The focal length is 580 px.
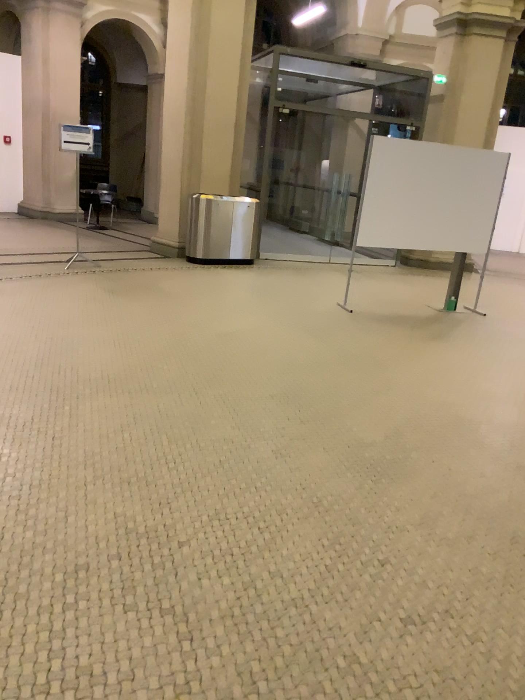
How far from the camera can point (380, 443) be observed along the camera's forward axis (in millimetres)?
3434

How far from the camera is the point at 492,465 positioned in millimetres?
3293

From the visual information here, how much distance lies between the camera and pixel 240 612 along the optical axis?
1995mm

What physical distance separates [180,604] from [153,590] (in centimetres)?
12

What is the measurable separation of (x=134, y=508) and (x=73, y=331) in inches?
103

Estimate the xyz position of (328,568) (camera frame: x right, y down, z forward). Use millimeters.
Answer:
(262, 891, 2271)

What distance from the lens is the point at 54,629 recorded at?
6.06ft

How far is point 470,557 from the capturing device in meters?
2.43

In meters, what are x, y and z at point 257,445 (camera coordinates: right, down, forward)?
(-0.02, 0.58, 3.22)

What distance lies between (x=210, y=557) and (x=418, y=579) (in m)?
0.82

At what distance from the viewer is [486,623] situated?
6.81 feet

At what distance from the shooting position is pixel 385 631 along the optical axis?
6.50 feet

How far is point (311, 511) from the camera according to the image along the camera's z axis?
2.66m

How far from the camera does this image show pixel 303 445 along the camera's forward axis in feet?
10.8

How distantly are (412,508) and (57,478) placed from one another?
1.68m

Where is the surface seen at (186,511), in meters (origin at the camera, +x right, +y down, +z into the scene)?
(-0.33, 0.75, 2.55)

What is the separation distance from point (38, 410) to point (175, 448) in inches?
34.7

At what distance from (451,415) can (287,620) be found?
236 cm
